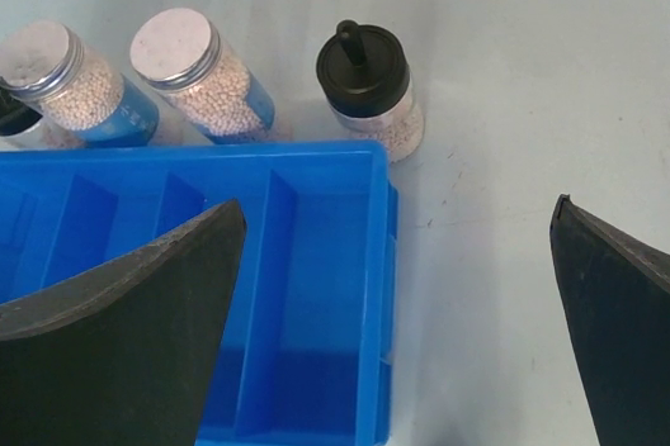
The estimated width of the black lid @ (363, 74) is 66 millimetres.
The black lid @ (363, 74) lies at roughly 363 millimetres from the camera.
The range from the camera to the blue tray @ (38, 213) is 479 millimetres.
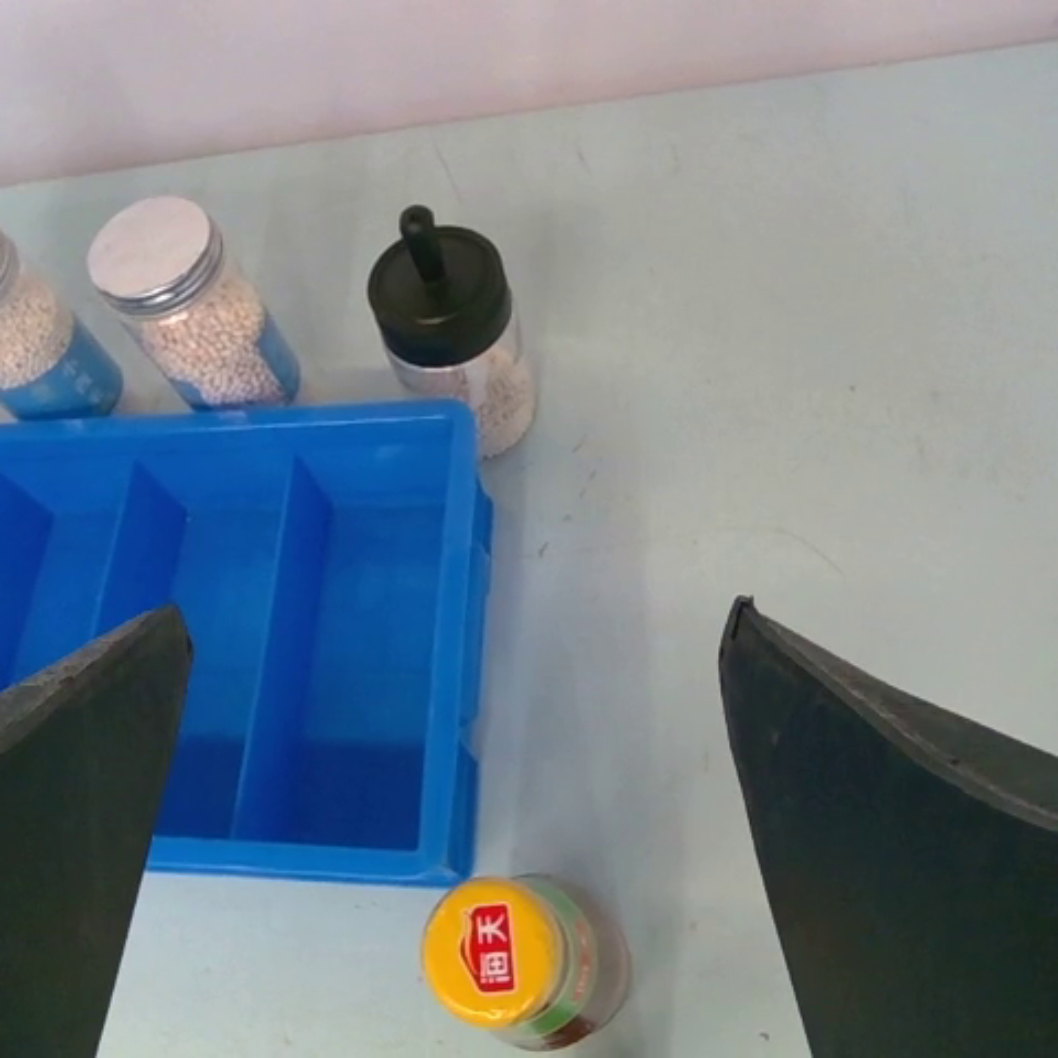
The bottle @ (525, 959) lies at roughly 218 millimetres from the camera.
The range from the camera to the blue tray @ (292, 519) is 441 millimetres.
